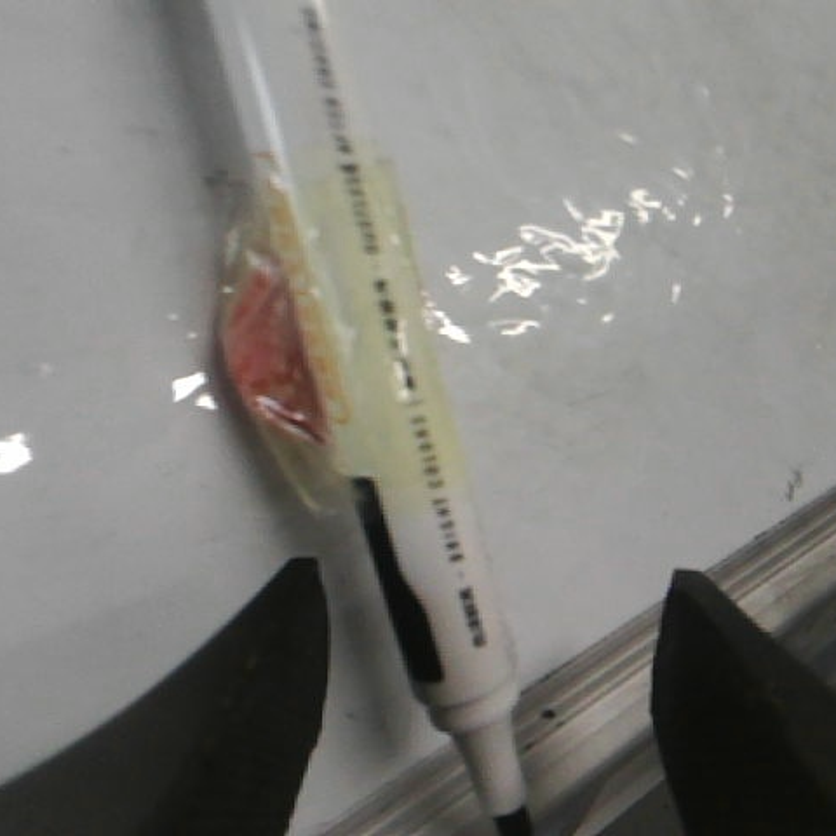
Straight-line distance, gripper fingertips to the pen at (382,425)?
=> 32 millimetres
